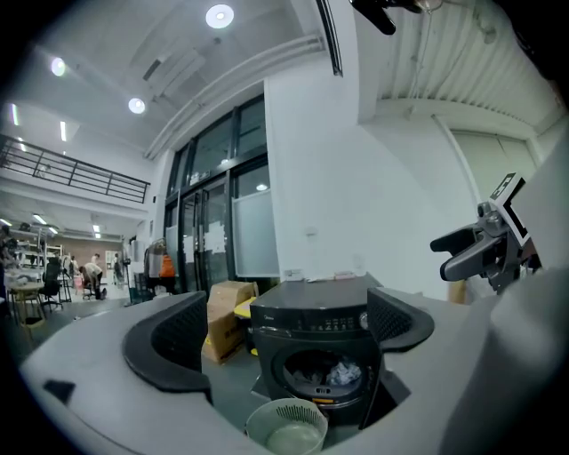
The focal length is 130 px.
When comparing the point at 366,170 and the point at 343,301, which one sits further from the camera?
the point at 366,170

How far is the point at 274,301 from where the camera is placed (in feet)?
1.762

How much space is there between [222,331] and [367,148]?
2.335 meters

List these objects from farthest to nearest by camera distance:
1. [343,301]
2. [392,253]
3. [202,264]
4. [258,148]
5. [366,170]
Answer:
[202,264]
[258,148]
[366,170]
[392,253]
[343,301]

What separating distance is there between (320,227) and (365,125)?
4.248ft

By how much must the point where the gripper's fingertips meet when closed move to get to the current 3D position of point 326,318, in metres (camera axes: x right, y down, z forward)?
(0.127, 0.266, 0.291)

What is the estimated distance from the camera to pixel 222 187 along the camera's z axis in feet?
7.423

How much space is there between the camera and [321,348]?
1.270 ft

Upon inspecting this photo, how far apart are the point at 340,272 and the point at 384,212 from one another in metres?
0.749

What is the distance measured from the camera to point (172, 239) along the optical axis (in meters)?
2.705

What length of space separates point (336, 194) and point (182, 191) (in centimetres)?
333.3

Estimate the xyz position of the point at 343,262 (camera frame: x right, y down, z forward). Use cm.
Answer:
(51.8, 33.8, 117.2)

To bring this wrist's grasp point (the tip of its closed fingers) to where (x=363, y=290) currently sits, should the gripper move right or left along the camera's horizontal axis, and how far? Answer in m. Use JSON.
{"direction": "right", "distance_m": 0.314}

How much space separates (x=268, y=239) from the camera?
5.929 ft

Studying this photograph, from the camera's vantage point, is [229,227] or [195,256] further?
[195,256]

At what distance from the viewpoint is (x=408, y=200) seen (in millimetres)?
1011

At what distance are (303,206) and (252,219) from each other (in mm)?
899

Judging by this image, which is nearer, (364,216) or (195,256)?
(364,216)

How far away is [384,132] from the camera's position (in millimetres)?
1120

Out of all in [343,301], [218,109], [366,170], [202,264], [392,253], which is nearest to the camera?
[343,301]

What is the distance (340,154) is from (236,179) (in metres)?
1.756

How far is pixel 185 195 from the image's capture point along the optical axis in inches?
105.98

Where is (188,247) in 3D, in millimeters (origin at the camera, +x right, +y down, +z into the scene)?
(-2103, 452, 2458)

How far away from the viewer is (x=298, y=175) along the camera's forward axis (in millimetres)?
1416

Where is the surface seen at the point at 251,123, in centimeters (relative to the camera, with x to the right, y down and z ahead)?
(-77.5, -218.6, 241.8)

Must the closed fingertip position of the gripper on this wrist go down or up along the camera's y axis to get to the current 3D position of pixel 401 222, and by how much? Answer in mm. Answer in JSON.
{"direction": "up", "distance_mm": 87}

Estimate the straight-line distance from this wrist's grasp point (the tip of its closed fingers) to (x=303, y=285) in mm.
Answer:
700
